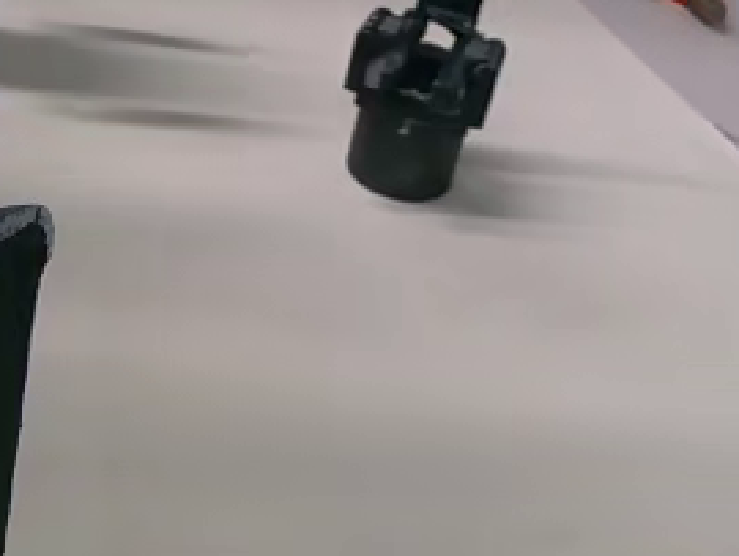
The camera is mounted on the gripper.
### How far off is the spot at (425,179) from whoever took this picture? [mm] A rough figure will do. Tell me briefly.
Looks like 430 mm.

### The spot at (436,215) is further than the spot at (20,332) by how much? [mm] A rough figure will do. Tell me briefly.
The spot at (436,215) is 336 mm farther back.

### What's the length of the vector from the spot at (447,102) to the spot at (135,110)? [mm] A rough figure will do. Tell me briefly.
Looks like 134 mm.

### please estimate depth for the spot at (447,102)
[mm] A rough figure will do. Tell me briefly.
Depth: 406 mm.

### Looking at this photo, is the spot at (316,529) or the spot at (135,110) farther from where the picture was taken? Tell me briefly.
The spot at (135,110) is farther.

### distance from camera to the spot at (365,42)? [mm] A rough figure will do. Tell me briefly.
I'd estimate 406 mm.

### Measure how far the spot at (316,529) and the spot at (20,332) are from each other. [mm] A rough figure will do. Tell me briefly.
I'd say 195 mm.

